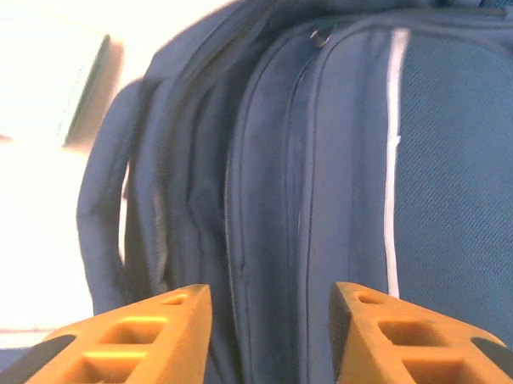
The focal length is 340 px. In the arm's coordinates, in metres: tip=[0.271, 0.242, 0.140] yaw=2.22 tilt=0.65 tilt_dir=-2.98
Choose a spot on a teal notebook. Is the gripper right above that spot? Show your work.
Teal notebook: at (52, 57)
Where the gripper would land: (228, 266)
Error right in the image ≈ -0.088 m
Error up in the image ≈ 0.109 m
Image right, in the arm's axes = (cos(yaw), sin(yaw)) = (cos(2.22), sin(2.22)) = (-0.605, 0.797)
Image up, in the arm's axes = (-sin(yaw), cos(yaw)) = (-0.797, -0.605)
Move = error right × image right + error up × image up = -0.088 × (-0.605, 0.797) + 0.109 × (-0.797, -0.605) = (-0.034, -0.136) m
Goal = tip + move = (0.271, 0.242) + (-0.034, -0.136) = (0.237, 0.106) m
Distance to move = √((-0.034)² + (-0.136)²) = 0.140 m
Lined up (within 0.02 m)? 0.140 ≥ 0.02, so no
